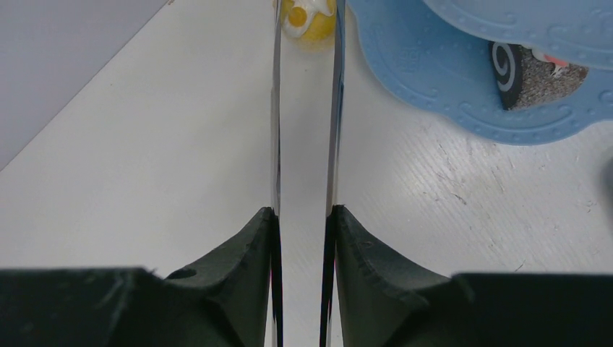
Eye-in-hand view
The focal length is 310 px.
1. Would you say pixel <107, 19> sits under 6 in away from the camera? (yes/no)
no
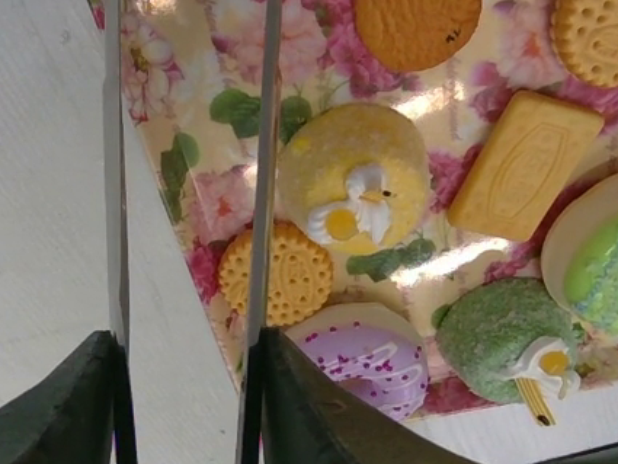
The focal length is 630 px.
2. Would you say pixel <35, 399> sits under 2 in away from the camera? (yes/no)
no
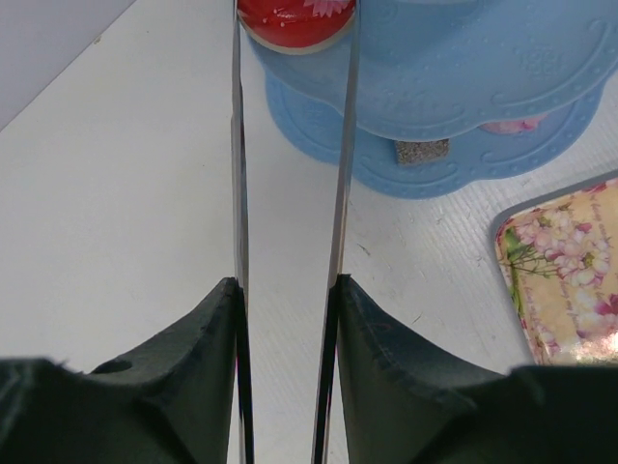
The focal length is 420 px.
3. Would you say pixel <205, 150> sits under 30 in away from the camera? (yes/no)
yes
